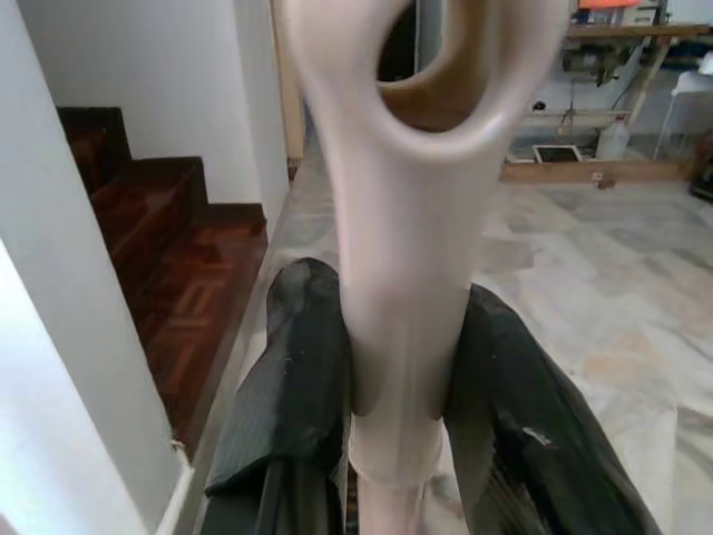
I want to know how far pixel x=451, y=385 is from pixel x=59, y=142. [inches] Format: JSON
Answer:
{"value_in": 23.9}
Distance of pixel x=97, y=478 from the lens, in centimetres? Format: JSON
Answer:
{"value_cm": 65.1}
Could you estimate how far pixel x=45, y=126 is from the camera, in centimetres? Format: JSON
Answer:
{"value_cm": 51.1}
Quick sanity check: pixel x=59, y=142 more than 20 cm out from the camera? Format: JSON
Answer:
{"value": true}
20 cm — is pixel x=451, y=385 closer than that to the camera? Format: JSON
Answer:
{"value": true}
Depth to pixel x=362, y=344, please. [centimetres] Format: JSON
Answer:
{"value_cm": 7.4}
